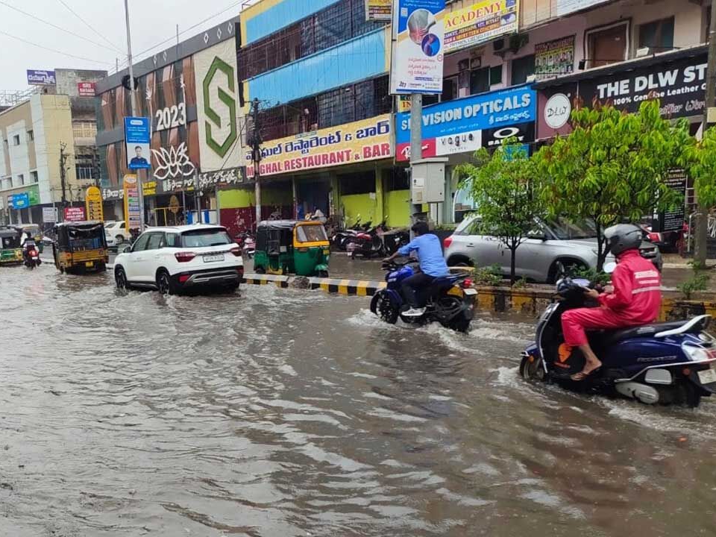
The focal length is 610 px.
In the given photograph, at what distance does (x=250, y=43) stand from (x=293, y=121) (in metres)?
5.57

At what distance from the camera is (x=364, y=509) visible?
11.9ft

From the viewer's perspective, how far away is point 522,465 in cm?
420

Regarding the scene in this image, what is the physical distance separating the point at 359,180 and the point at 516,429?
24.8m

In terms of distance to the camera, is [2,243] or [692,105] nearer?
[692,105]

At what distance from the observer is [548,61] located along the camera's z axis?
19069mm

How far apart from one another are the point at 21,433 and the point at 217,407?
5.51ft

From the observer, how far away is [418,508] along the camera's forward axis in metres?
3.63

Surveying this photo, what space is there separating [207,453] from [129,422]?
46.8 inches

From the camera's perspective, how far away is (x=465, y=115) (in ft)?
68.2

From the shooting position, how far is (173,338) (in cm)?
914

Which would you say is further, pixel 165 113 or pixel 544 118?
pixel 165 113

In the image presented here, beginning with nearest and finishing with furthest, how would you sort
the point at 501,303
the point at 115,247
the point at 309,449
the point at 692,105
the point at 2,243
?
the point at 309,449 < the point at 501,303 < the point at 692,105 < the point at 2,243 < the point at 115,247

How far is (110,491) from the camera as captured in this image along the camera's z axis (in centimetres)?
394

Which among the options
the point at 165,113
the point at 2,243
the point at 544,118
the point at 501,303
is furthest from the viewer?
the point at 165,113

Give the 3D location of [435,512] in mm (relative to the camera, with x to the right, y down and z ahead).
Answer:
(451, 1427, 3579)

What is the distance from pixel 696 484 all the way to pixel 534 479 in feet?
3.15

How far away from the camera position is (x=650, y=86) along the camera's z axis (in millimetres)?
15874

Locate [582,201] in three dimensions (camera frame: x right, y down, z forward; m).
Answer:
(3.10, -0.93, 8.50)

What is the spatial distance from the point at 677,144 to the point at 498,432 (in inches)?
205

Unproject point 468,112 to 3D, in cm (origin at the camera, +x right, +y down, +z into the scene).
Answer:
(373, -525, 2066)

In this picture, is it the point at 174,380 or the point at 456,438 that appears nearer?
the point at 456,438

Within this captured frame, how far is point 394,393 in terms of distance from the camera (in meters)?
5.96
